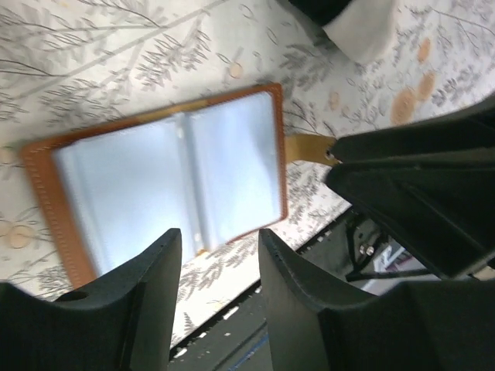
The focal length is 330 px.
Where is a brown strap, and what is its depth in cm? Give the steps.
Location: (307, 146)
Edges: (311, 161), (312, 134)
Apparent size = sqrt((312 - 311)^2 + (161 - 134)^2) = 27 px
Actual size: about 2.1 cm
Distance from the camera = focal length * actual size / apparent size = 330 * 2.1 / 27 = 25.7 cm
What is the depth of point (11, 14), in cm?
13.6
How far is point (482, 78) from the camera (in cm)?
40.3
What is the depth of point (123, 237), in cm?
19.7
